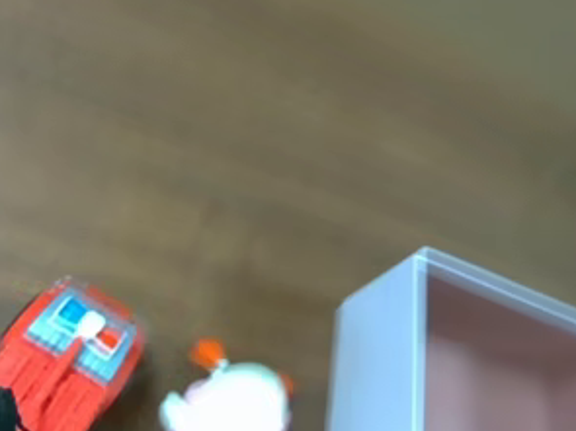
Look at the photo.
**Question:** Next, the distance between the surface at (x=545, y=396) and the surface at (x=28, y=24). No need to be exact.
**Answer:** 45 cm

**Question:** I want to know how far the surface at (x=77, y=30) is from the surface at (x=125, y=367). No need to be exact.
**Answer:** 25 cm

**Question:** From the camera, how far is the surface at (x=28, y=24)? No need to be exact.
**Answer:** 42 cm

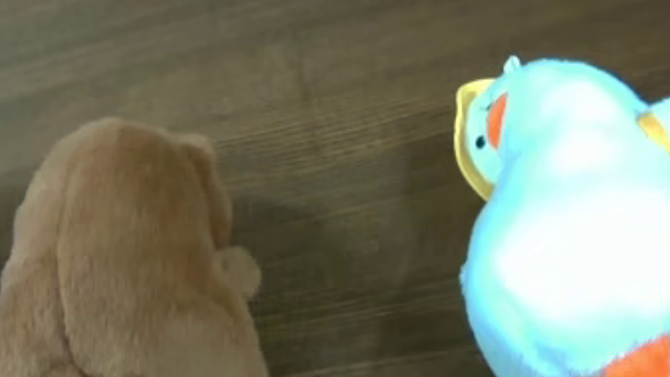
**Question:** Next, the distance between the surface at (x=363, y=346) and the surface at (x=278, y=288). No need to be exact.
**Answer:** 4 cm

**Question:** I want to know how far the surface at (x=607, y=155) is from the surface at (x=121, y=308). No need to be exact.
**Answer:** 13 cm

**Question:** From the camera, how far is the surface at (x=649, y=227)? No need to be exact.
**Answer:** 15 cm

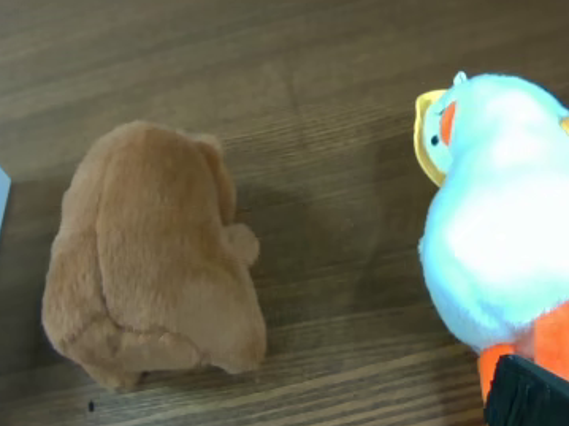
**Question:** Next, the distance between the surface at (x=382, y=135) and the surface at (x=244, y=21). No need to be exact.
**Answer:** 16 cm

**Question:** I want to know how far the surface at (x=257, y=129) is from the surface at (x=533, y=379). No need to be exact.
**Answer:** 25 cm

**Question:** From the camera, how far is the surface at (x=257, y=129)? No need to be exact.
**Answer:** 31 cm

